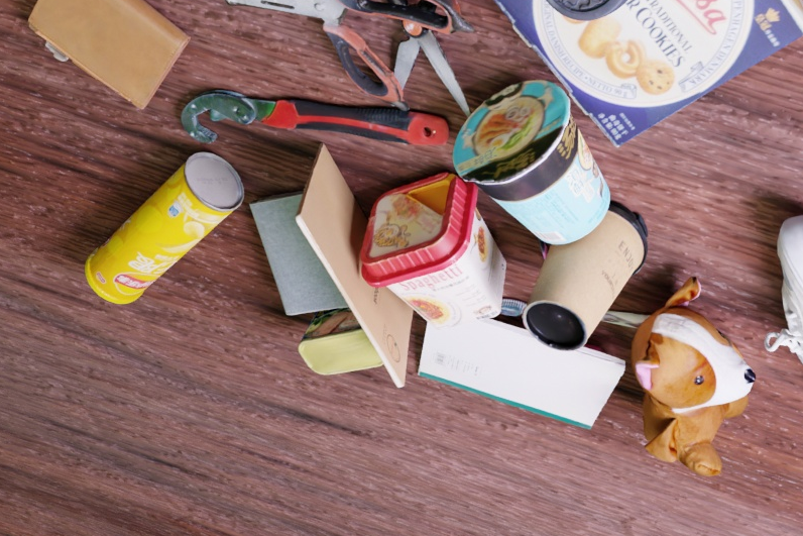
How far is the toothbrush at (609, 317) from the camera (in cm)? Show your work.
Edges: (501, 307), (643, 319)
True span across the view ≈ 14.7 cm
Span in pixels = √((643 − 501)² + (319 − 307)²) = 143 px
Focal length ≈ 930 px
Distance = focal length × true span ÷ span in pixels = 930 × 14.7 ÷ 143 = 95.6 cm
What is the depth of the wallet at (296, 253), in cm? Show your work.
Edges: (278, 196), (317, 312)
True span across the view ≈ 12.9 cm
Span in pixels = √((317 − 278)² + (312 − 196)²) = 122 px
Distance = focal length × true span ÷ span in pixels = 930 × 12.9 ÷ 122 = 98.3 cm
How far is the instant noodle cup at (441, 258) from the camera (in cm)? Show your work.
Edges: (439, 173), (438, 325)
True span across the view ≈ 14.8 cm
Span in pixels = √((439 − 438)² + (325 − 173)²) = 152 px
Distance = focal length × true span ÷ span in pixels = 930 × 14.8 ÷ 152 = 90.6 cm
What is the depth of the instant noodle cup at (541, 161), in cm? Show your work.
Edges: (476, 108), (606, 213)
True span across the view ≈ 14.6 cm
Span in pixels = √((606 − 476)² + (213 − 108)²) = 167 px
Distance = focal length × true span ÷ span in pixels = 930 × 14.6 ÷ 167 = 81.3 cm
